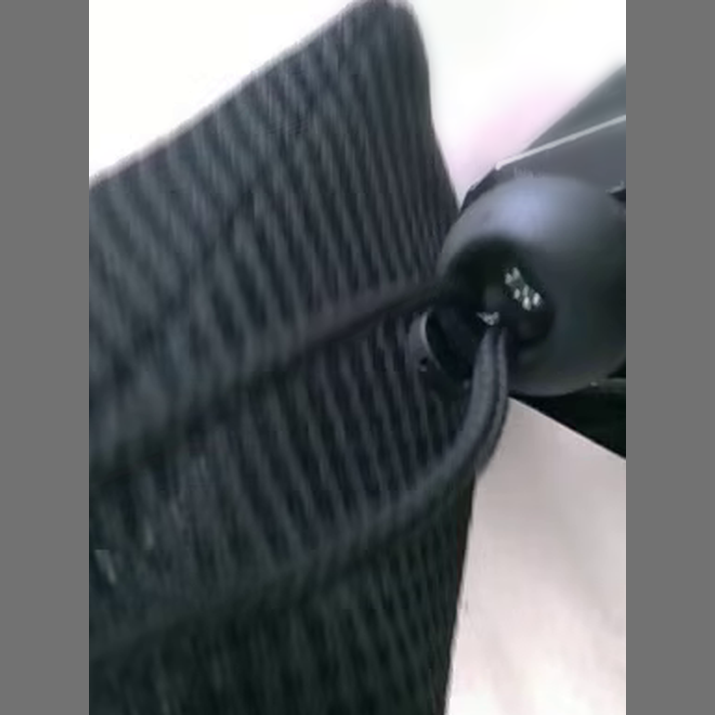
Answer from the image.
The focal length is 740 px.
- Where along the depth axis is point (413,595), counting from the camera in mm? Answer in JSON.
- {"answer_mm": 66}
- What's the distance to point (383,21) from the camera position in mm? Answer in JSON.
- {"answer_mm": 81}
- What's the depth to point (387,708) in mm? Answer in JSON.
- {"answer_mm": 63}
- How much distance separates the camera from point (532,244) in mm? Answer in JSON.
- {"answer_mm": 60}
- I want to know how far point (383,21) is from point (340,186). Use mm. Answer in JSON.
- {"answer_mm": 23}
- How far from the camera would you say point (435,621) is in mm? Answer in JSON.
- {"answer_mm": 68}
